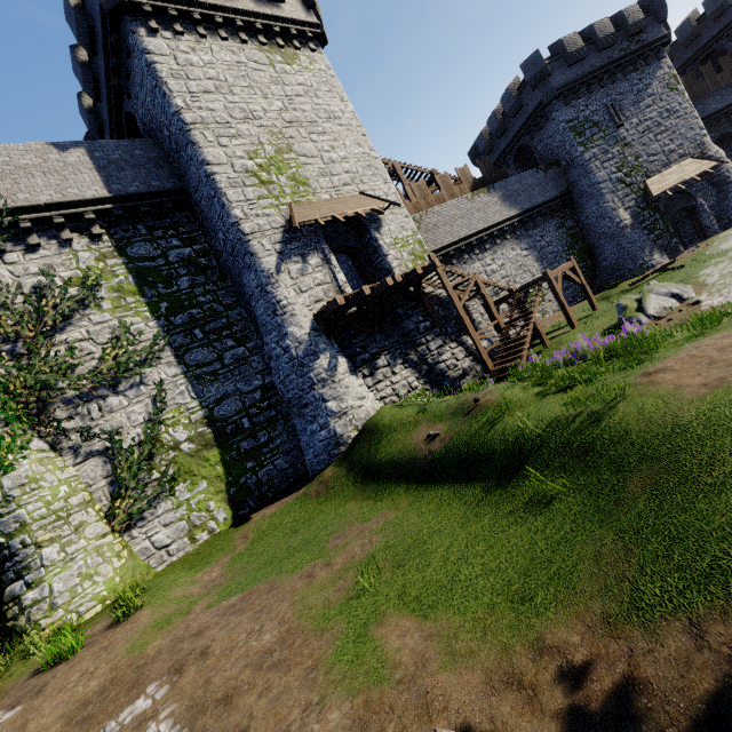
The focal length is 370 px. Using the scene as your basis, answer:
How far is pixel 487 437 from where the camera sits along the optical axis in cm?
860

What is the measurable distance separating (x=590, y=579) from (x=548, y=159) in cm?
3267

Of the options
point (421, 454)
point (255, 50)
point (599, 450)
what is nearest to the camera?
point (599, 450)

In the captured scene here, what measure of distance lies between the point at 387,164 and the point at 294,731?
90.4 feet

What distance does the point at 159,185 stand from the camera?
15.9 metres

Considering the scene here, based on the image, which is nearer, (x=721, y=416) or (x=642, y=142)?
(x=721, y=416)

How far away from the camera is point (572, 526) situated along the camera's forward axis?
5316 millimetres

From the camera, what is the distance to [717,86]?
97.8 feet

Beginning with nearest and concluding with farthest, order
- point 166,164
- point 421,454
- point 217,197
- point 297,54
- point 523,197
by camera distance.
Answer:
point 421,454 → point 217,197 → point 166,164 → point 297,54 → point 523,197

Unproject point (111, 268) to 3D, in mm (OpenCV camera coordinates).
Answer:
(-10087, -3876, 14508)

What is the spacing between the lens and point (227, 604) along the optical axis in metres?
8.66

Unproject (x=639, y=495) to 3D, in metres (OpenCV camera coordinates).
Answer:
(3.54, 1.68, 4.73)

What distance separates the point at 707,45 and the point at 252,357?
47118mm

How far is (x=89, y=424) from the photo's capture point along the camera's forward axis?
42.2ft

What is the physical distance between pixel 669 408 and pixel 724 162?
1267 inches

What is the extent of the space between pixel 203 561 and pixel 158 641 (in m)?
4.45

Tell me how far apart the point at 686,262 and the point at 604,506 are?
79.5ft

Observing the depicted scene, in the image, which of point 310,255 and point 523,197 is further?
point 523,197

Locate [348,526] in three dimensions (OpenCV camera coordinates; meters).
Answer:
(-0.48, 4.37, 9.95)

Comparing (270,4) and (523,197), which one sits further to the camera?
(523,197)

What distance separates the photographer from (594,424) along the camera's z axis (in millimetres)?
6605

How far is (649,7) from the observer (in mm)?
26141

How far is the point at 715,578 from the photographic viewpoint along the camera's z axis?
3.23 m
